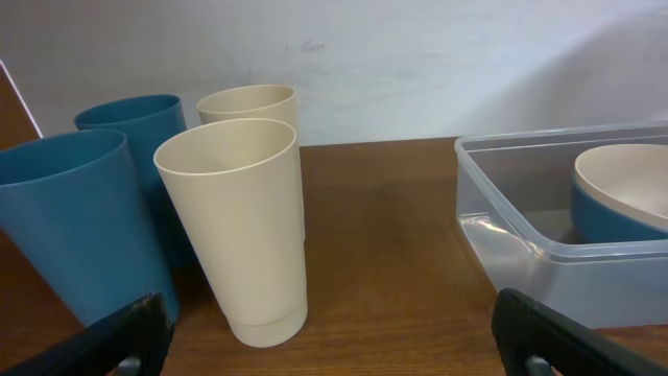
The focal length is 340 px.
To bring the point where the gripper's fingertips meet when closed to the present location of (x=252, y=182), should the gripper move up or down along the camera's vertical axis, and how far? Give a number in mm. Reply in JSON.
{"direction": "up", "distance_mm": 38}

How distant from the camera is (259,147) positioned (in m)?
0.259

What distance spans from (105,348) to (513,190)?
0.409 meters

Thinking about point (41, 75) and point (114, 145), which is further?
point (41, 75)

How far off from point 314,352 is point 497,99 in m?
0.528

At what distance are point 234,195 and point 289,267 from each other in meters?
0.078

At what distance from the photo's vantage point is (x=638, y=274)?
0.741 feet

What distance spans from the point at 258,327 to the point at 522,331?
0.724ft

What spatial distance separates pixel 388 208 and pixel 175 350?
0.913ft

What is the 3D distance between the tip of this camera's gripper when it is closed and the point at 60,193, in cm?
19.5

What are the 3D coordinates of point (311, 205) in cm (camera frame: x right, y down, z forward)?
(-3.2, 2.1, 45.5)

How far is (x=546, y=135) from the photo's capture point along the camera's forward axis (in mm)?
357

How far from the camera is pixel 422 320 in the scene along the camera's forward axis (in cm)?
28.9

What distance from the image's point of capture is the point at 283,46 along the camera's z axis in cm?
55.1

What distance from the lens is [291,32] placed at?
541mm

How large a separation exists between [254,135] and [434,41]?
0.414 meters

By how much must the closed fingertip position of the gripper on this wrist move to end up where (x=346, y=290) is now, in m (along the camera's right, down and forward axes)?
(0.011, 0.063, 0.228)

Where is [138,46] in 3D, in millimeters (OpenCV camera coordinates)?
(-323, -234, 551)

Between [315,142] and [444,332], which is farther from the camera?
[315,142]

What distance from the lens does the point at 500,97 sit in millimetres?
591

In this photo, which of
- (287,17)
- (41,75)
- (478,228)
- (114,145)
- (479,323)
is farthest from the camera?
(41,75)

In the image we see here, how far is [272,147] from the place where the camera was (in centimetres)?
25.2

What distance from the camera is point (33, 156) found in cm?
25.0

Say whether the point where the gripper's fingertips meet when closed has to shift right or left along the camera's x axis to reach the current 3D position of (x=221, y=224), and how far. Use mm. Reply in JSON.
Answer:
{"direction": "left", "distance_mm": 66}

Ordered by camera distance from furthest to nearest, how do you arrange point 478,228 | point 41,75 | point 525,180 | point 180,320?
point 41,75 > point 525,180 > point 478,228 > point 180,320

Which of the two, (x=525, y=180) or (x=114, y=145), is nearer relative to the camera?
(x=114, y=145)

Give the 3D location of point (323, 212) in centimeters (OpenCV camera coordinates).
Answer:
(-1.6, 3.0, 43.8)
